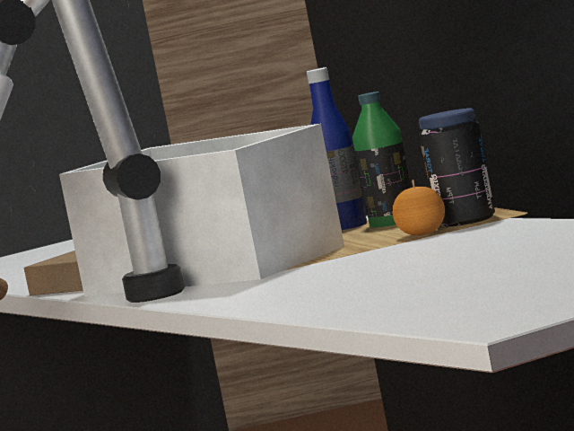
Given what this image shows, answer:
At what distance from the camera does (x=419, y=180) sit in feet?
13.11

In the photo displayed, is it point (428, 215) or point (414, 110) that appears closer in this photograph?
point (428, 215)

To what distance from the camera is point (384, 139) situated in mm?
3303

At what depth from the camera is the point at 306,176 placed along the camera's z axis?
313.3 centimetres

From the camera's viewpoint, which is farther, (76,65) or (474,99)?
(474,99)

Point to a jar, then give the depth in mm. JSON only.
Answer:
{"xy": [456, 166], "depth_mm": 3154}

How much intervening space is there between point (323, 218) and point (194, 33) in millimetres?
2945

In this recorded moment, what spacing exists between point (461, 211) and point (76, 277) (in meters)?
0.55

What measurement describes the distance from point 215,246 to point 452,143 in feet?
1.16

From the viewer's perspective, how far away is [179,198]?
3077 mm

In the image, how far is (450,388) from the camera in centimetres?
405.9

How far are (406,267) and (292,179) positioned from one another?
283mm

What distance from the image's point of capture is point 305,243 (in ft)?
10.23

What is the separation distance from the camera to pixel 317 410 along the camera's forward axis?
6.17 metres

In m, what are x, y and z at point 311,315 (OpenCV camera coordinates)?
(0.028, 0.113, 2.656)

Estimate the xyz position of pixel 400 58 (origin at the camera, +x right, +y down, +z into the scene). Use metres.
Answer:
(0.191, -0.263, 3.960)

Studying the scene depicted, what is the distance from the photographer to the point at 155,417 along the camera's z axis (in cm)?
405.0

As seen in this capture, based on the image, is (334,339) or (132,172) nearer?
(334,339)
